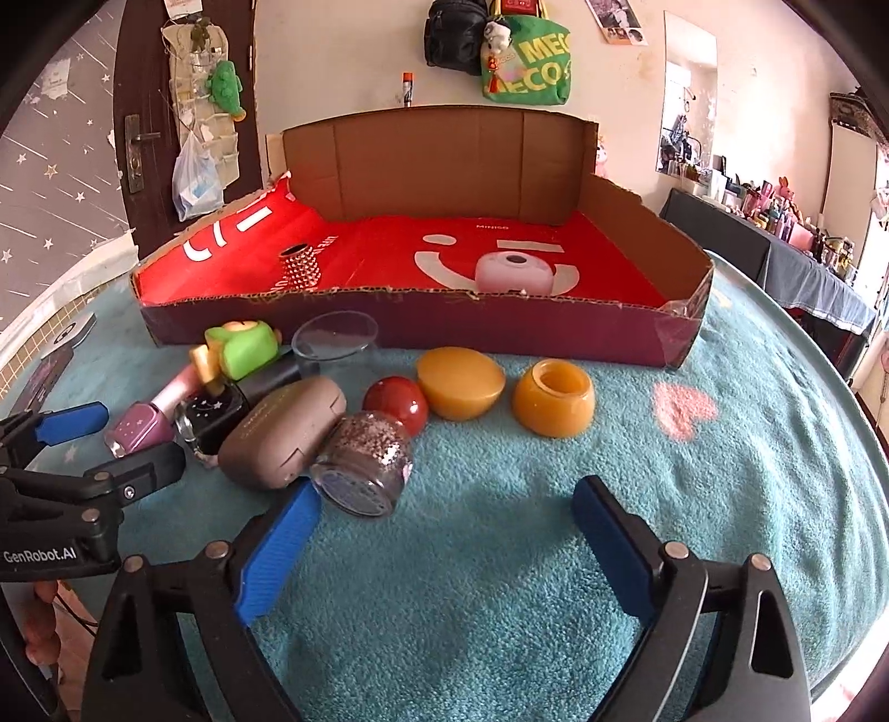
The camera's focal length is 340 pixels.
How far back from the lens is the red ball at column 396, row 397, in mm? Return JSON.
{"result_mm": 125}

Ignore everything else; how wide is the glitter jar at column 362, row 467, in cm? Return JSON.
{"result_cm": 2.9}

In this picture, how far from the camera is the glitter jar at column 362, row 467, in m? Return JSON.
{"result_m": 0.100}

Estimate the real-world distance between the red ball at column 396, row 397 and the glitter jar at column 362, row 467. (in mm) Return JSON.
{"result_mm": 34}

